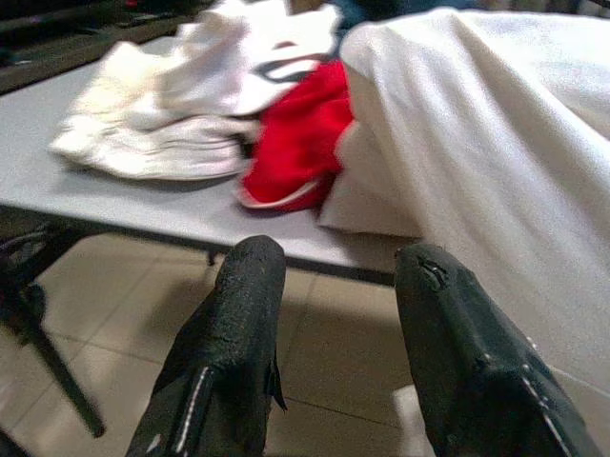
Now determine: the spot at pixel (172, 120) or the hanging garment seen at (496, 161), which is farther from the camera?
I think the spot at pixel (172, 120).
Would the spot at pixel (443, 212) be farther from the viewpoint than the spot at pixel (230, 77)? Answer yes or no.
no
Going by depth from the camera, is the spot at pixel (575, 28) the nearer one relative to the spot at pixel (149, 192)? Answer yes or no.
yes
